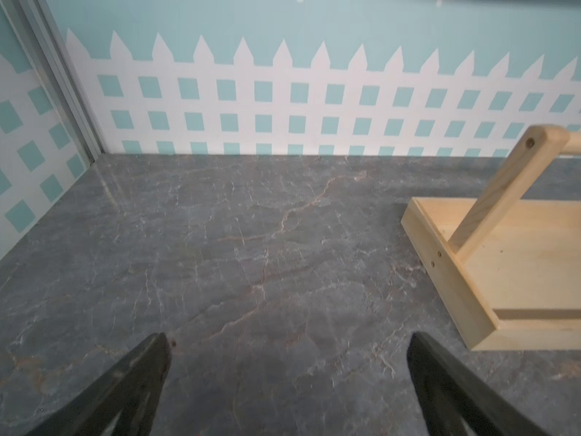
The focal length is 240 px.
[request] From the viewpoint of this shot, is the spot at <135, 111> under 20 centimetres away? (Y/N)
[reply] N.
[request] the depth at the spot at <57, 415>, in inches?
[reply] 2.3 inches.
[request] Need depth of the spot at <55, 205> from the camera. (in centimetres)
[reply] 29.8 centimetres.
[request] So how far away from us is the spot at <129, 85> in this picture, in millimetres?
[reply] 371 millimetres.
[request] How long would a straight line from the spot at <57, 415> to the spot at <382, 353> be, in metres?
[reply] 0.205 metres.
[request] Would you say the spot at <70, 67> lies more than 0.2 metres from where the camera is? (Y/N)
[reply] Y.
